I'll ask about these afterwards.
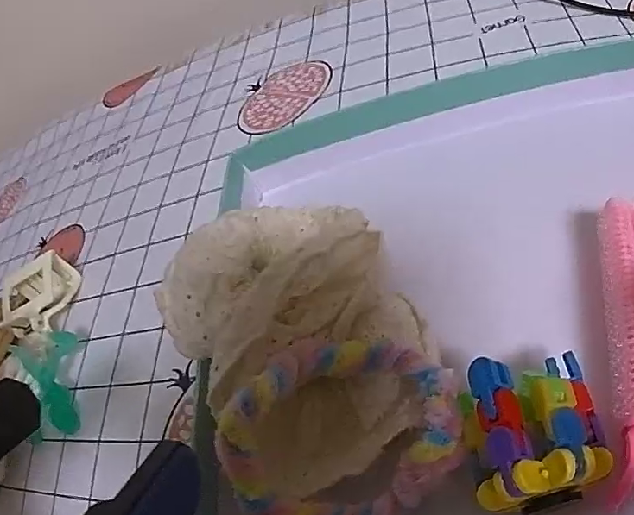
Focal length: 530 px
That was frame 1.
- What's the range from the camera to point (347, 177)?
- 25.6cm
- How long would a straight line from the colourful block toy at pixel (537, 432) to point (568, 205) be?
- 10.8cm
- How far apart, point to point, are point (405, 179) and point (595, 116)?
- 9.5cm
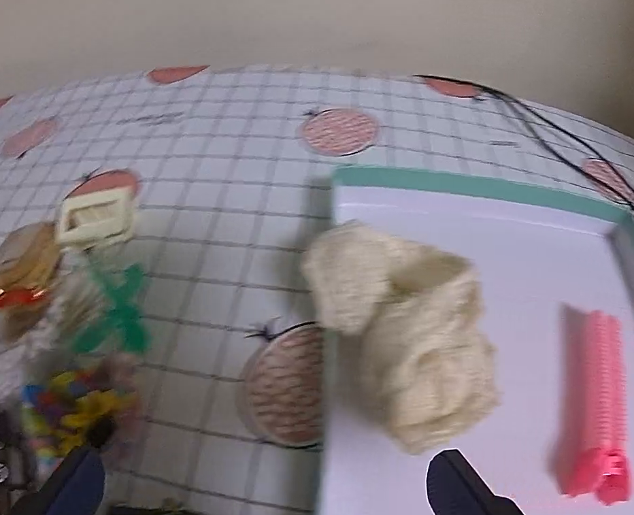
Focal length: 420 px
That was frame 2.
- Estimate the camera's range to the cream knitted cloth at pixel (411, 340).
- 15.4cm
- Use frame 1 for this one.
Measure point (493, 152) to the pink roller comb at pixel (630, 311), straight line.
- 11.1cm
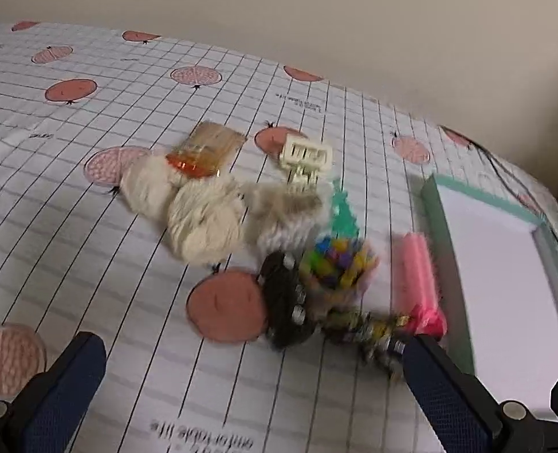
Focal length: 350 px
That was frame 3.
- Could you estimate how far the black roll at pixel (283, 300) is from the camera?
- 24.8cm
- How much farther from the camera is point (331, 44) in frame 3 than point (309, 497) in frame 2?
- 37.6cm
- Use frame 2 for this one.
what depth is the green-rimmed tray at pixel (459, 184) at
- 26.3cm
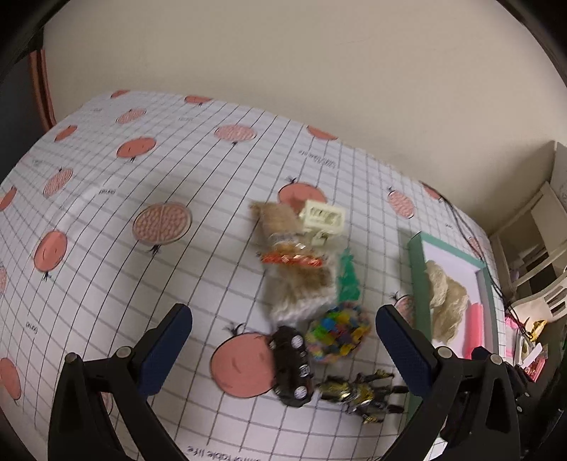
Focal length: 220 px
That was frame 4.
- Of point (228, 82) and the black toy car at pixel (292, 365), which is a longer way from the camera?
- Point (228, 82)
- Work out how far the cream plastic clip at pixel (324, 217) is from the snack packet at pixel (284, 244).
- 8.1cm
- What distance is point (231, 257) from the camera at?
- 22.5cm
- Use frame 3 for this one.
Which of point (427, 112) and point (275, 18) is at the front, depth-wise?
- Point (275, 18)
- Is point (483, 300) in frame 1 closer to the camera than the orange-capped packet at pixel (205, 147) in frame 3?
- Yep
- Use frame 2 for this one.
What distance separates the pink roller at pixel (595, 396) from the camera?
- 17.4cm
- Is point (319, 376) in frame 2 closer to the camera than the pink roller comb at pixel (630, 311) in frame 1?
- Nope
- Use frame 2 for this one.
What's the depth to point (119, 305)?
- 20.9cm
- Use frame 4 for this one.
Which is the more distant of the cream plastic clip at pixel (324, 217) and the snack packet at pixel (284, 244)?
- The cream plastic clip
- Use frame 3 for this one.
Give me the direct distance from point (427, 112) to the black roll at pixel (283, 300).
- 52.7cm
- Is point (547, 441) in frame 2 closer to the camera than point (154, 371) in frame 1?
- Yep
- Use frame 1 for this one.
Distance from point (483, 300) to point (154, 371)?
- 15.5cm
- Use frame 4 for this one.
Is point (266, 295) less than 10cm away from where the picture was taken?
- Nope
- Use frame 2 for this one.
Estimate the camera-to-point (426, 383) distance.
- 15.0cm
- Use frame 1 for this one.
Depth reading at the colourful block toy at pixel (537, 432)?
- 12.3cm
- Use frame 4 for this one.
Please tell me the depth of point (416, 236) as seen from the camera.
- 28.2cm
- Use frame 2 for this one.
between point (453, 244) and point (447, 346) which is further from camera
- Point (453, 244)
